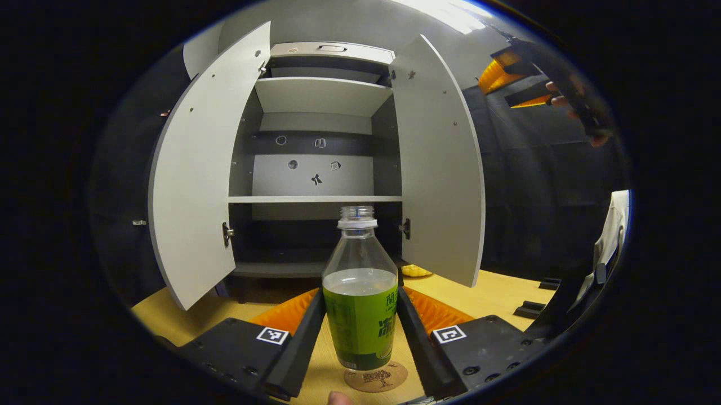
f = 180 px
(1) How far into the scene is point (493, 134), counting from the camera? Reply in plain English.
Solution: Relative to the camera, point (493, 134) sits at a depth of 39.1 in.
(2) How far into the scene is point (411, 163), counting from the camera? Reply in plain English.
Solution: Relative to the camera, point (411, 163) sits at a depth of 17.3 in.
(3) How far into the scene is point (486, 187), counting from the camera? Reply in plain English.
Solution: Relative to the camera, point (486, 187) sits at a depth of 42.1 in.
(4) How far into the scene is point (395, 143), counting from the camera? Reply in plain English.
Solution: Relative to the camera, point (395, 143) sits at a depth of 21.9 in.
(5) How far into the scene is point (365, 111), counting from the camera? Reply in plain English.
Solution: Relative to the camera, point (365, 111) sits at a depth of 28.1 in.
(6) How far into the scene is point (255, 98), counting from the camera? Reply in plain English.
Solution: Relative to the camera, point (255, 98) sits at a depth of 18.5 in.
